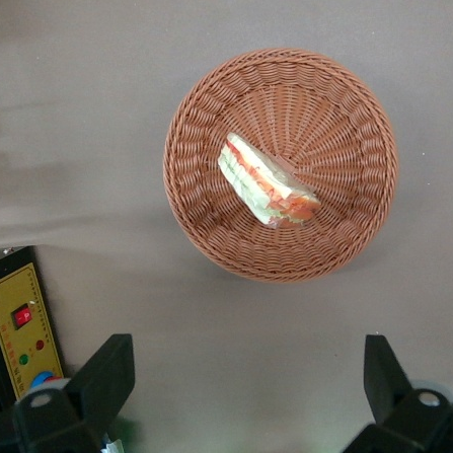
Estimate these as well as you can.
The longest measurement of the sandwich is around 14 centimeters.
The distance between the camera and the sandwich comes out to 44 centimeters.
Measured across, the sandwich comes to 6 centimeters.
